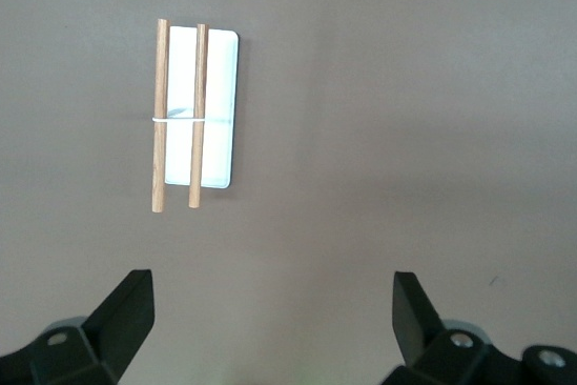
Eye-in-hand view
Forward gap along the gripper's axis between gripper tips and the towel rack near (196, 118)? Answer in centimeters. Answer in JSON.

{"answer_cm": 37.2}

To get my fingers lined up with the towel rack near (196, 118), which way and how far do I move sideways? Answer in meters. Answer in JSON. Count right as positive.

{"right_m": -0.124}

